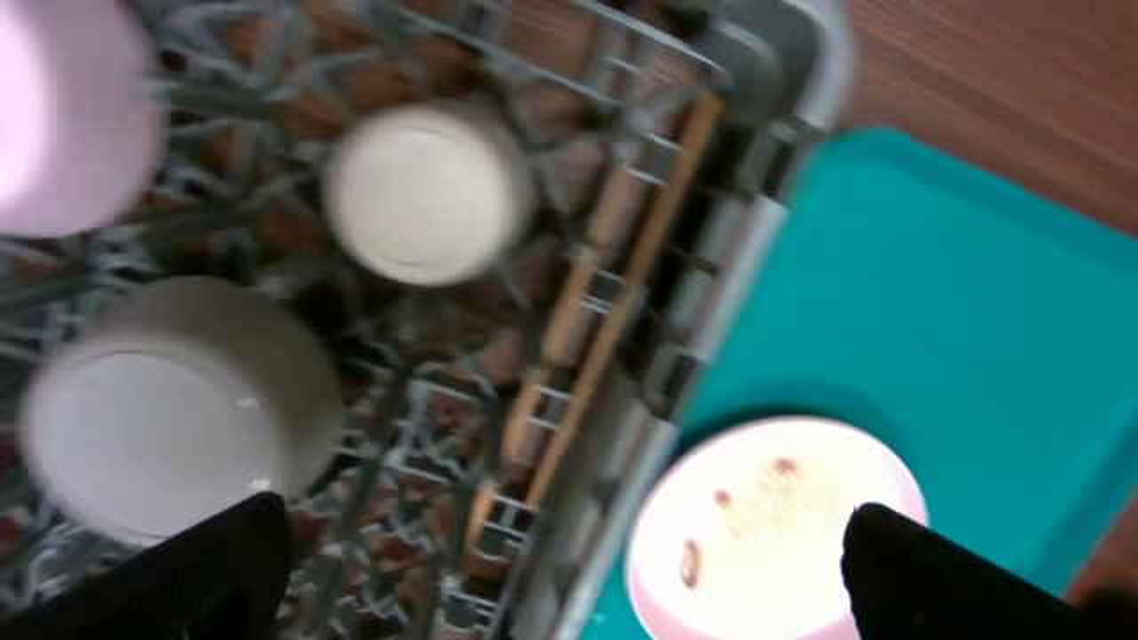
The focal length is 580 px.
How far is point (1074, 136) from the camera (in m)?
0.318
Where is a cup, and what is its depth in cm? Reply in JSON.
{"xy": [427, 192], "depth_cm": 18.3}
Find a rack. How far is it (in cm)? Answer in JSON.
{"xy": [802, 107], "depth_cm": 20.5}
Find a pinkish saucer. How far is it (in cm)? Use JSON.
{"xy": [64, 107], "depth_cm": 19.7}
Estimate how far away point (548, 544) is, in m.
0.305
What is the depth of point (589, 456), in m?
0.294
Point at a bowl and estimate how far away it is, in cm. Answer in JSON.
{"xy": [178, 427], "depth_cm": 21.9}
